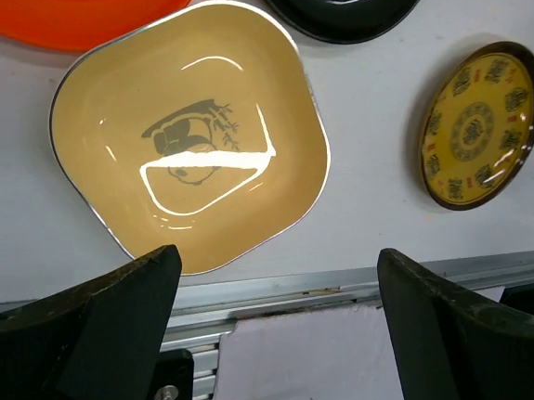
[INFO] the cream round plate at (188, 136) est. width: 14.6 cm.
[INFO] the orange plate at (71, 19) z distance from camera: 18.1 cm.
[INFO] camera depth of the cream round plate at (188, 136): 23.6 cm.
